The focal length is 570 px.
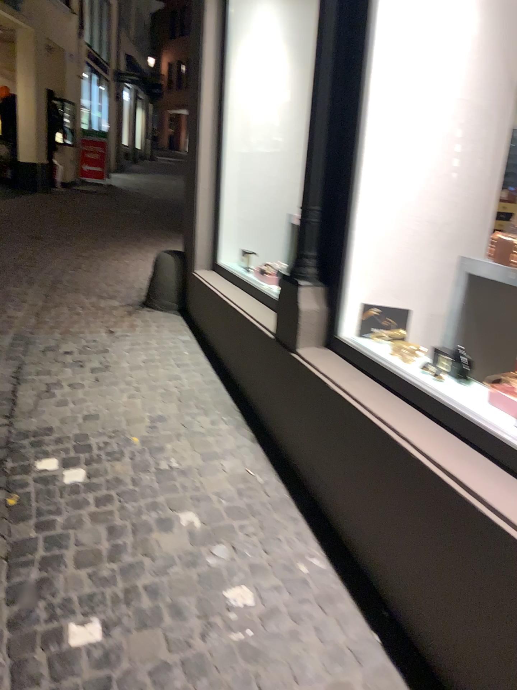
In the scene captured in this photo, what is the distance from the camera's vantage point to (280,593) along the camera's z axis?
1.83 meters

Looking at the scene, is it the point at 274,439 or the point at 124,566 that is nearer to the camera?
the point at 124,566

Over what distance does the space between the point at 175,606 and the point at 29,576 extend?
1.60ft

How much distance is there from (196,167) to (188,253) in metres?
0.65

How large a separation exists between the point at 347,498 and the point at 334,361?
1.97ft

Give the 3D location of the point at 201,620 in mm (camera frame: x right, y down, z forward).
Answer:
(-166, 841, 1702)

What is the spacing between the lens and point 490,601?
138 centimetres

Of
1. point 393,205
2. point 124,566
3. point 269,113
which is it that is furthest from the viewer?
point 269,113

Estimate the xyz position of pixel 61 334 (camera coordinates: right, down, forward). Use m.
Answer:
(-1.33, -0.02, 3.89)

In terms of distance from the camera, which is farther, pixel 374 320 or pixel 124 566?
pixel 374 320

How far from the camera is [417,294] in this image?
2.57 m

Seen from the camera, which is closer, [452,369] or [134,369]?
[452,369]

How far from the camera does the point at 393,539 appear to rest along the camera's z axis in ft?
5.84

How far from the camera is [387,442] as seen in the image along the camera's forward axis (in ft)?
5.94

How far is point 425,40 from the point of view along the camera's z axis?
2.30 meters

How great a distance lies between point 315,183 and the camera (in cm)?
242

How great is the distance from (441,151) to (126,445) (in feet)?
6.22

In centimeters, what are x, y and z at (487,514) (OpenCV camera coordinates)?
(57, 44, 141)

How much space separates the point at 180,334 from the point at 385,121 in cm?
229

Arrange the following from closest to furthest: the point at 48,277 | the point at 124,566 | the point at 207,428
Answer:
the point at 124,566 → the point at 207,428 → the point at 48,277

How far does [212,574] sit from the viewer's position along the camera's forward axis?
1.89 m

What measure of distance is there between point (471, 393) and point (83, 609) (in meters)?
1.43

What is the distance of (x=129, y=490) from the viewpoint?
90.4 inches
